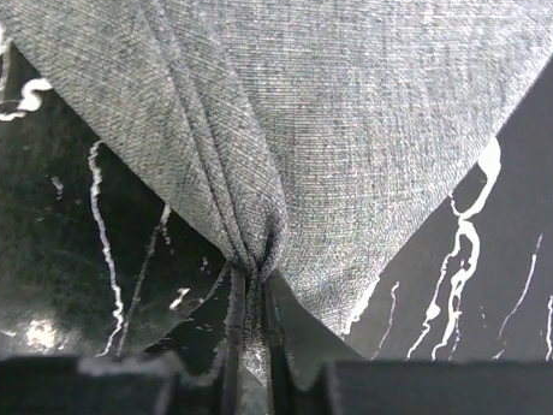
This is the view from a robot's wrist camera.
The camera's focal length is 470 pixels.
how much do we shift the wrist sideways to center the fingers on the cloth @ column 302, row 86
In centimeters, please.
right: 1.4

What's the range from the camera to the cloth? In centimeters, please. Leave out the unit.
13.5

